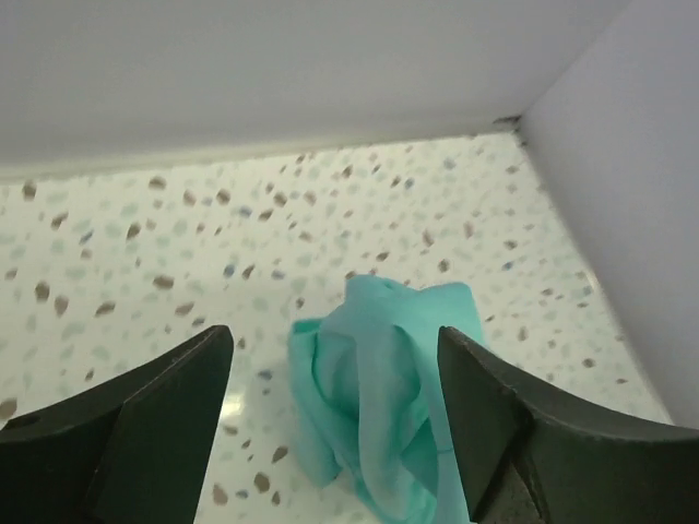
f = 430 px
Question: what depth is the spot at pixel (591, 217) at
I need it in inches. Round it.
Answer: about 28 inches

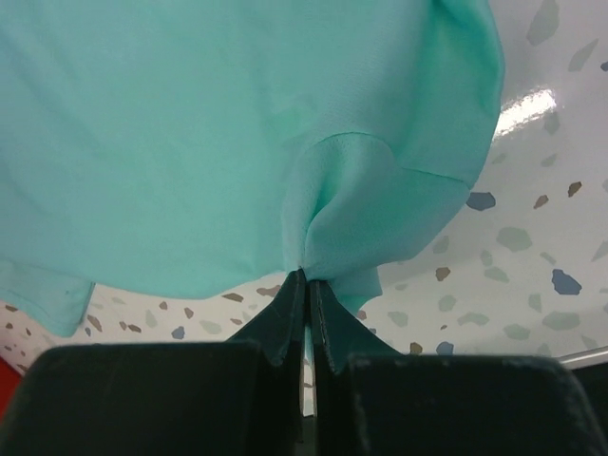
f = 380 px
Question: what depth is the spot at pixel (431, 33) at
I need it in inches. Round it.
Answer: about 7 inches

